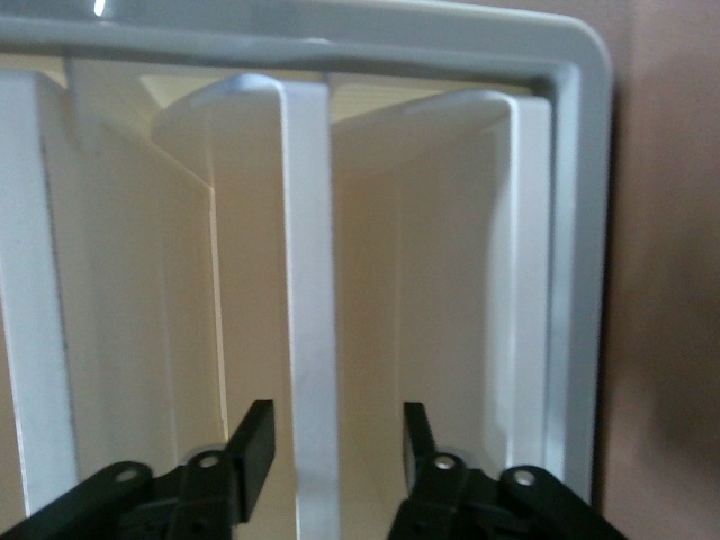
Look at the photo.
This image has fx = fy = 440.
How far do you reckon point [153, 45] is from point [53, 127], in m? 0.032 m
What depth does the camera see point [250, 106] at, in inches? 5.1 in
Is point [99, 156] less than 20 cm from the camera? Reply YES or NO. YES
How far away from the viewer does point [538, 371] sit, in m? 0.129 m
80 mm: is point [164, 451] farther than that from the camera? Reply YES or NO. YES
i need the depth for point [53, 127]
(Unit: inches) 4.2 in
